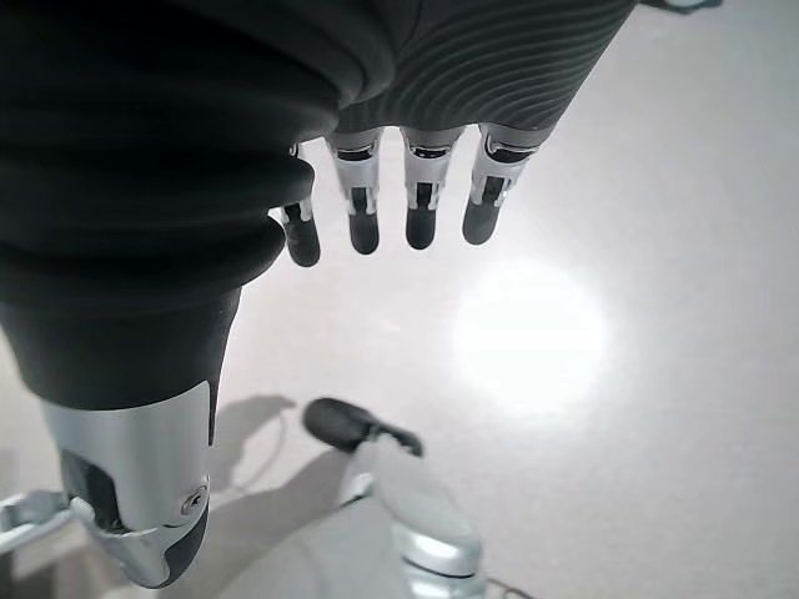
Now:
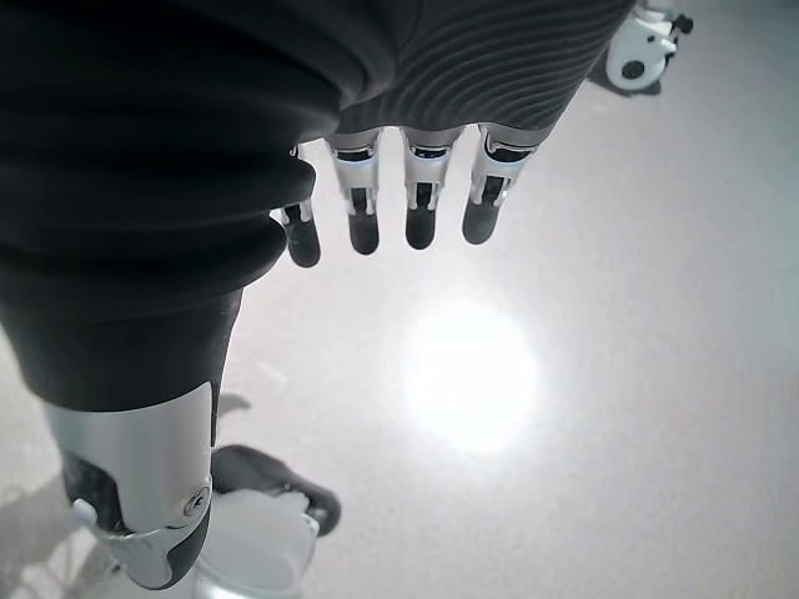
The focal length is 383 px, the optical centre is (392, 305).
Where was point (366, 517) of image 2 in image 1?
[465, 464]
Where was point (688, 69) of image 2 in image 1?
out of view
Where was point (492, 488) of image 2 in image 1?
[584, 430]
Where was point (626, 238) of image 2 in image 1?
[701, 166]
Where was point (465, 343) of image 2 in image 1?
[540, 295]
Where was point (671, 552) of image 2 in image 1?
[777, 478]
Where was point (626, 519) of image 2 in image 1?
[726, 450]
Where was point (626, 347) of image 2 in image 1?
[711, 279]
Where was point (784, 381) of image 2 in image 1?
out of view
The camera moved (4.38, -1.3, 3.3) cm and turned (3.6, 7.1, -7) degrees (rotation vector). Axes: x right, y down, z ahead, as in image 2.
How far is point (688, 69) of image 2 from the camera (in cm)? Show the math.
In image 1: out of view, so can't triangulate
Depth by eye ≈ 81.0 cm
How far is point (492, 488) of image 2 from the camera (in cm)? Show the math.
In image 1: (584, 430)
Lens distortion: small
With the camera's turn undone = (584, 430) rotated by (-3.6, -7.1, 7) degrees = (514, 469)
Shift in x = 514 − 492 = 22 px
Pixels from centre = 514 − 392 = 122 px
Depth = (focal length × move right − pixels from centre × move ahead) / shift = (383 × 4.38 − 122 × 3.3) / 22 = (1677.54 − 402.6) / 22 = 1274.94 / 22 = 58.0 cm
